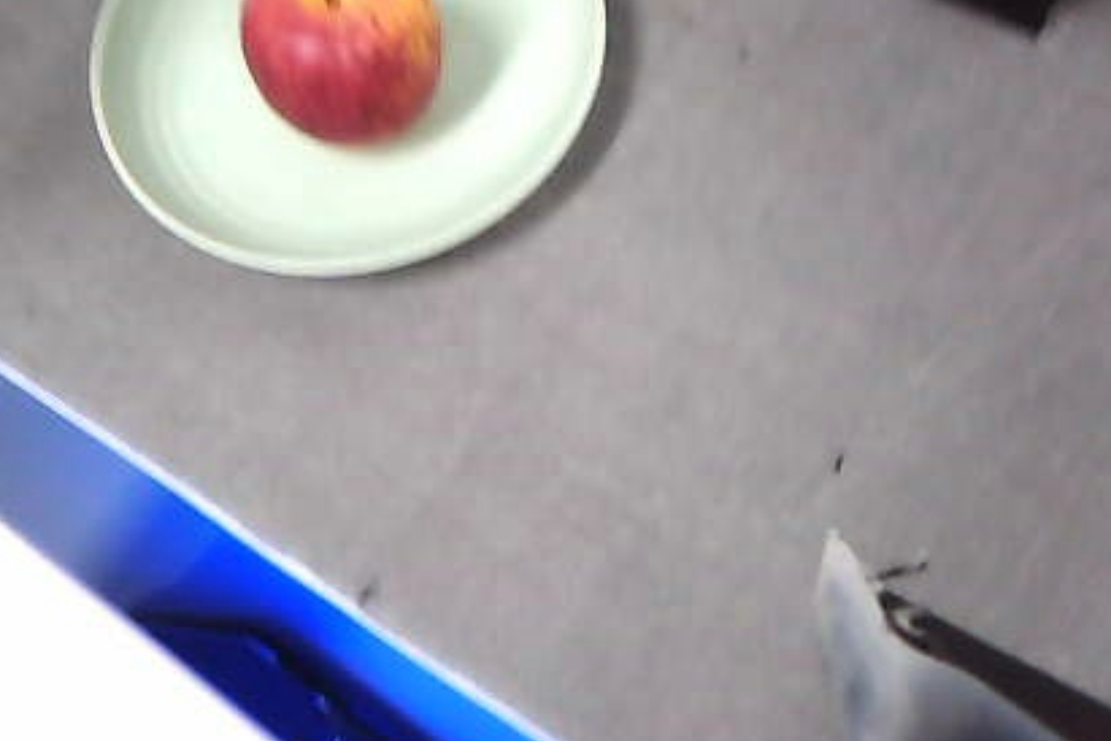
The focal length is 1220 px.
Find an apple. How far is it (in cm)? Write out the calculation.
Location: (339, 17)
Edge pixels: (241, 37), (439, 37)
Span in pixels = 439 - 241 = 198 px
Actual span: about 6.9 cm
Distance = focal length * actual span / span in pixels = 1220 * 6.9 / 198 = 42.5 cm
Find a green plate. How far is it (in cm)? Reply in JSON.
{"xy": [260, 193], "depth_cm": 46.8}
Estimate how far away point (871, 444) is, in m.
0.406
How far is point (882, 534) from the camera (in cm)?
39.6
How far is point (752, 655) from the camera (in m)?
0.388
